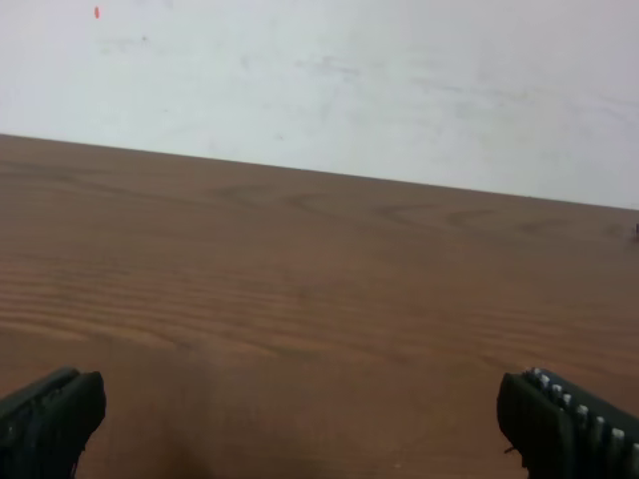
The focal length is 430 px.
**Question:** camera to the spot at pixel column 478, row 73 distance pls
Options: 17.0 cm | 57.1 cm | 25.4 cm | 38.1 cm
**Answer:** 57.1 cm

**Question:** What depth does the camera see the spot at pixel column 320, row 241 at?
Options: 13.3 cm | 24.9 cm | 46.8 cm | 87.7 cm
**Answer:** 46.8 cm

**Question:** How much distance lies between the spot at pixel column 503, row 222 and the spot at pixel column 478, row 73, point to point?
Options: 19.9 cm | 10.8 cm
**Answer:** 19.9 cm

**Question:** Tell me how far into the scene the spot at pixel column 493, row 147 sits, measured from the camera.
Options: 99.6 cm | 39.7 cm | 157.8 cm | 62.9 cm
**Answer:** 62.9 cm

